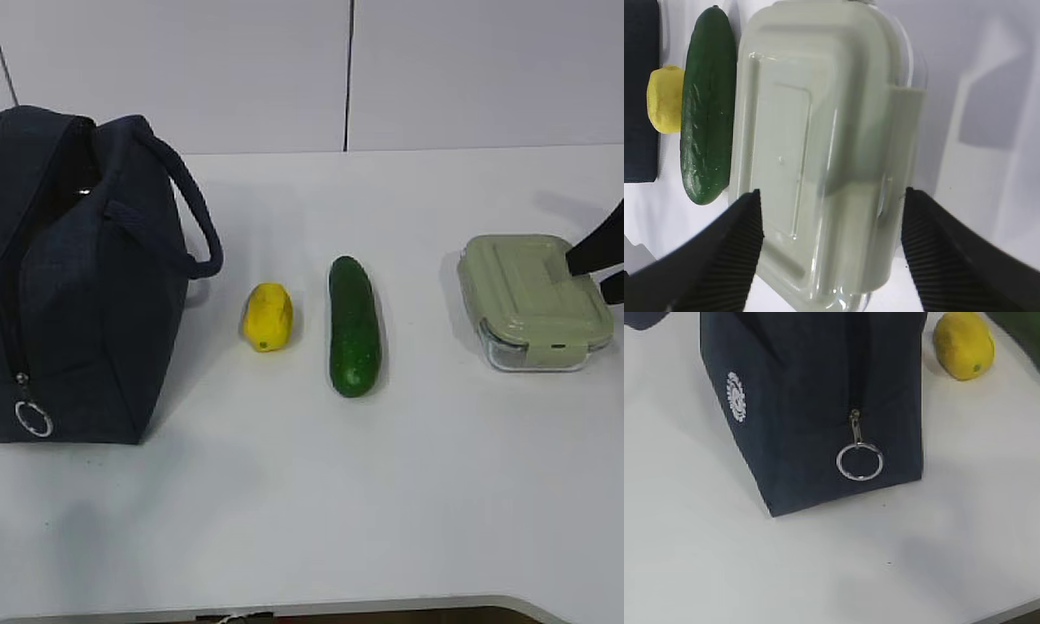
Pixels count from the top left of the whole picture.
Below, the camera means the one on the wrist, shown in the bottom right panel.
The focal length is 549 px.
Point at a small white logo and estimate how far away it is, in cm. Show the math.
Location: (735, 395)
Edge pixels: (732, 371), (739, 422)
Span in the image = sqrt((739 - 732)^2 + (422 - 371)^2) = 51 px
Real span: about 4.0 cm
Distance = focal length * real span / span in the image = 549 * 4.0 / 51 = 43.1 cm
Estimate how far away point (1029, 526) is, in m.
0.444
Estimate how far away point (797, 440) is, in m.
0.397
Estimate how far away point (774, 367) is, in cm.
36.1
